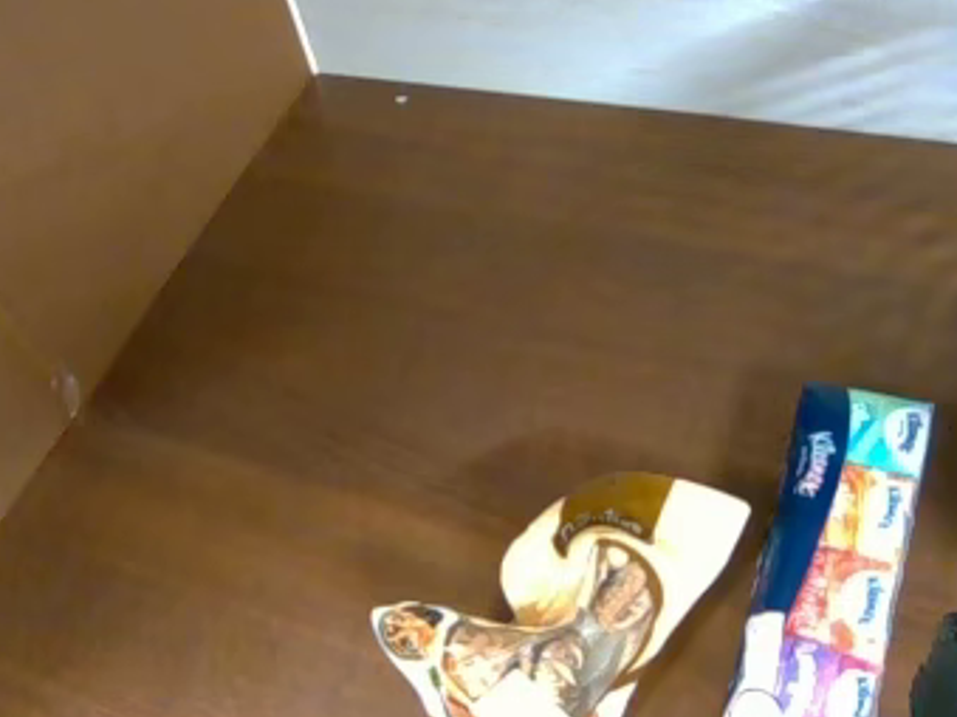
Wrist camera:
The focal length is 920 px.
L/R offset from the gripper to the beige snack packet - Right by 34 mm.
vertical fingertip jog to the beige snack packet in wrist frame - Down by 306 mm.
end effector to the beige snack packet axial - 292 mm.
